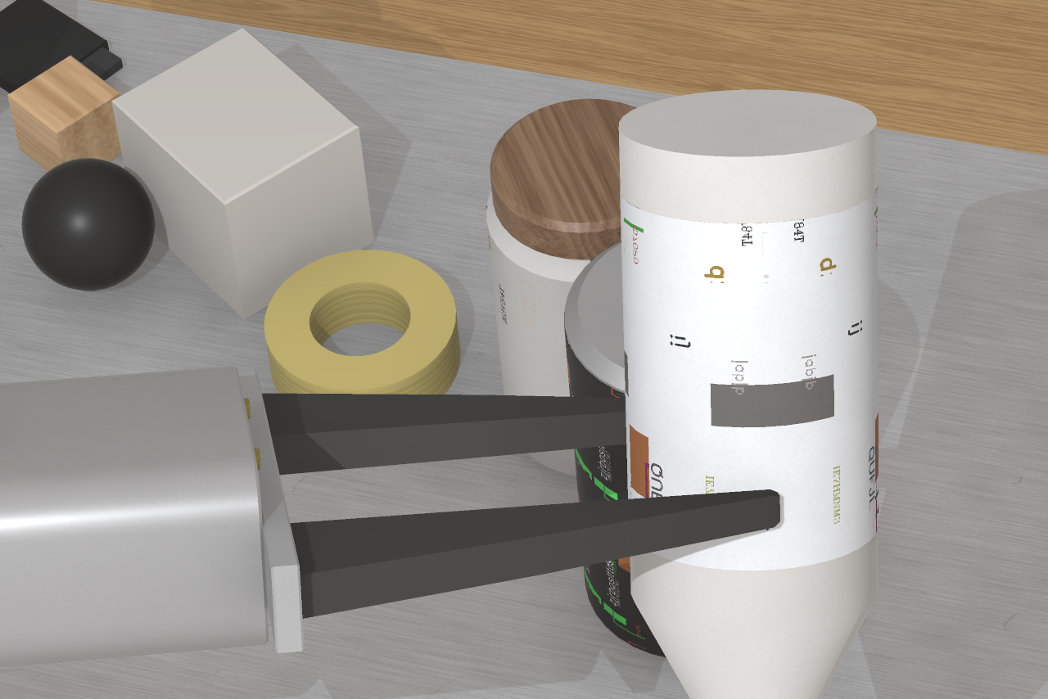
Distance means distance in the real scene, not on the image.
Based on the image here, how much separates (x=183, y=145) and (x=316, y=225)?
5.1cm

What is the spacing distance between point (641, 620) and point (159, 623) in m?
0.297

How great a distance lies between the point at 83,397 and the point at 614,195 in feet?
0.843

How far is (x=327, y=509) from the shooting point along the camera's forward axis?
1133 millimetres

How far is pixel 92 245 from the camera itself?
46.19 inches

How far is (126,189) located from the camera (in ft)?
3.873

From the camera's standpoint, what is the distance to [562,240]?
105.5 cm

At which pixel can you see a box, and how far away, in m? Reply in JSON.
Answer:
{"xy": [245, 169], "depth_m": 1.160}

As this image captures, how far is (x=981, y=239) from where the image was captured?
1.193m

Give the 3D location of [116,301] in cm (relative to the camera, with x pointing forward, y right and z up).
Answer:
(119.9, -13.2, 1.6)

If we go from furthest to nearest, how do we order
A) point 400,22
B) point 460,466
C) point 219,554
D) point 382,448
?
point 400,22, point 460,466, point 382,448, point 219,554

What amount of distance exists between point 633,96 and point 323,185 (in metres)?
0.129

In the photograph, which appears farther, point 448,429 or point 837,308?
point 448,429

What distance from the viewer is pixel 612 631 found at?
1087 millimetres

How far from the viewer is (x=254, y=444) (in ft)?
2.762

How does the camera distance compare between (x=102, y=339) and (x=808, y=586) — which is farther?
(x=102, y=339)

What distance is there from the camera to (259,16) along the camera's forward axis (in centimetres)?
239.0

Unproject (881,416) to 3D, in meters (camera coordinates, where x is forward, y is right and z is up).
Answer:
(1.144, 0.111, -0.021)
